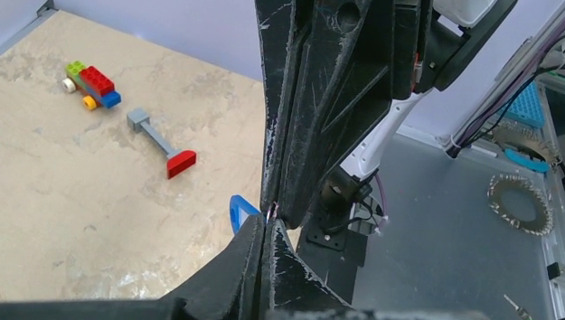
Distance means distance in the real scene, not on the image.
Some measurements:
the point at (x=510, y=258) to the point at (x=166, y=191) dist	69.1 centimetres
spatial distance the point at (x=386, y=120) to the point at (x=236, y=78)	47.7 centimetres
the point at (x=14, y=37) depth from viewpoint	84.4 centimetres
the point at (x=236, y=78) minus the point at (x=386, y=120) depth	37.8 centimetres
